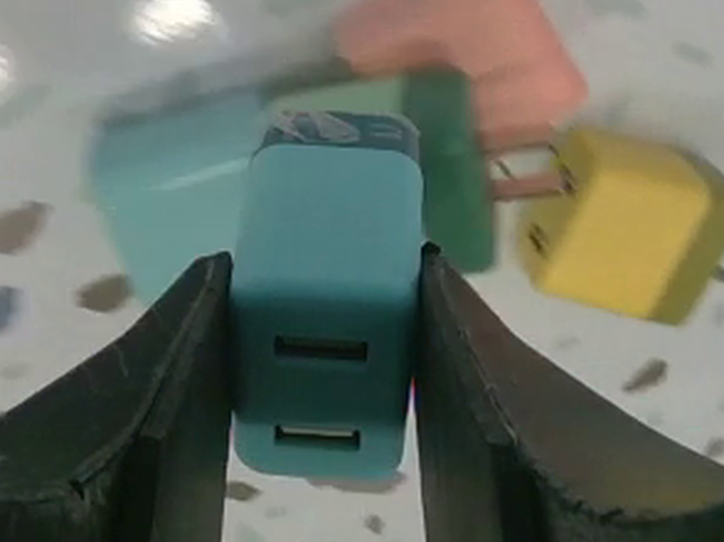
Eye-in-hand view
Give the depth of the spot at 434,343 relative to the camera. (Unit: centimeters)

11.5cm

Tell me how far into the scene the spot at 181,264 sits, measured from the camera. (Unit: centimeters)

22.5cm

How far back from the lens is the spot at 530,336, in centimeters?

28.9cm

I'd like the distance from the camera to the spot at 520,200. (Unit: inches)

10.1in

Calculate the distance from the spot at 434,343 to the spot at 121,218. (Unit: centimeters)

12.4cm

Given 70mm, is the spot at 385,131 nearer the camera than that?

no

